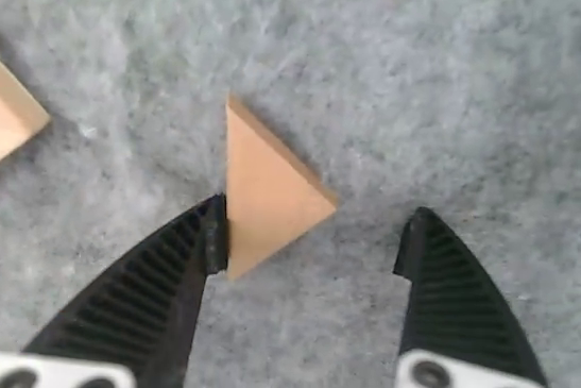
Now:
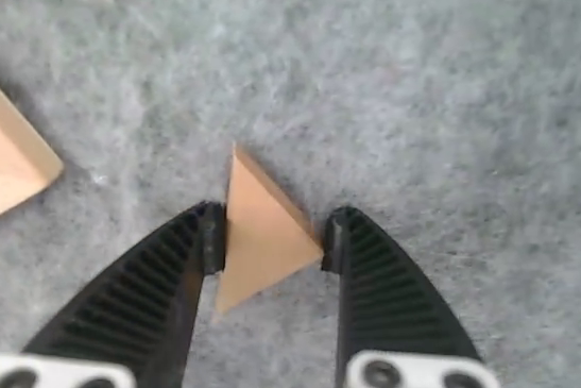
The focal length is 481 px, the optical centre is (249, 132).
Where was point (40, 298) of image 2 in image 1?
[37, 262]
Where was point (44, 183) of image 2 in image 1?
[28, 133]
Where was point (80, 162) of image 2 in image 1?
[66, 113]
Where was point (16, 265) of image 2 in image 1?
[12, 229]
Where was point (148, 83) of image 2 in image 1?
[130, 22]
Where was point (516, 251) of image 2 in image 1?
[543, 199]
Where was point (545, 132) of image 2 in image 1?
[569, 58]
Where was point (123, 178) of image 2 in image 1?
[112, 128]
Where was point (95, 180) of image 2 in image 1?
[83, 133]
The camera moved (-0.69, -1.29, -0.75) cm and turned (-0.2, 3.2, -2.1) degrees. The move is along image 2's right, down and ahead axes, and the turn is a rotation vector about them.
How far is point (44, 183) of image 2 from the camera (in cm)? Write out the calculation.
In image 1: (28, 133)
Lens distortion: small
Without the rotation = (28, 133) rotated by (0.2, -3.2, 2.1) degrees = (-5, 122)
Shift in y = 122 - 183 = -61 px
Pixels from centre = 122 - 132 = -10 px
Depth = (focal length × move down - pixels from centre × move ahead) / shift = (481 × (-1.29) - (-10) × (-0.75)) / (-61) = (-620.49 - 7.5) / (-61) = -627.99 / (-61) = 10.3 cm
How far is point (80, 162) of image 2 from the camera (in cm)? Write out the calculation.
In image 1: (66, 113)
Lens distortion: small
Without the rotation = (66, 113) rotated by (0.2, -3.2, 2.1) degrees = (35, 104)
Shift in y = 104 - 162 = -58 px
Pixels from centre = 104 - 132 = -28 px
Depth = (focal length × move down - pixels from centre × move ahead) / shift = (481 × (-1.29) - (-28) × (-0.75)) / (-58) = (-620.49 - 21) / (-58) = -641.49 / (-58) = 11.1 cm
